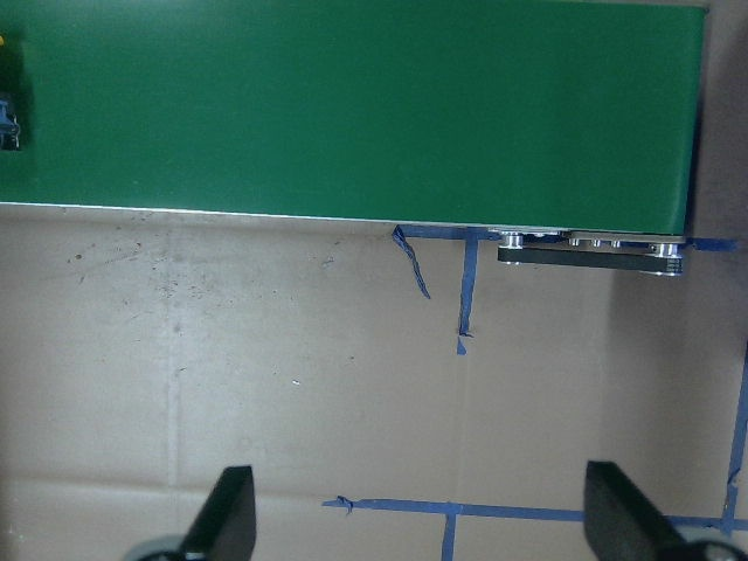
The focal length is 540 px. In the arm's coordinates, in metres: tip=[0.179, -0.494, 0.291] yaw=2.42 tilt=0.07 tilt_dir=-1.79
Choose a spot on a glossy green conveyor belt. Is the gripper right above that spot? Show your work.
Glossy green conveyor belt: at (458, 111)
Spot straight below the gripper: (403, 330)
Error right in the image ~ 0.039 m
Error up in the image ~ 0.160 m
Image right, in the arm's axes = (cos(yaw), sin(yaw)) = (cos(2.42), sin(2.42)) = (-0.751, 0.661)
Image up, in the arm's axes = (-sin(yaw), cos(yaw)) = (-0.661, -0.751)
Move = error right * image right + error up * image up = 0.039 * (-0.751, 0.661) + 0.160 * (-0.661, -0.751) = (-0.135, -0.094) m
Goal = tip + move = (0.179, -0.494) + (-0.135, -0.094) = (0.044, -0.588) m
Length of the move = sqrt((-0.135)**2 + (-0.094)**2) = 0.165 m
Lined up (within 0.02 m)? 0.165 >= 0.02, so no
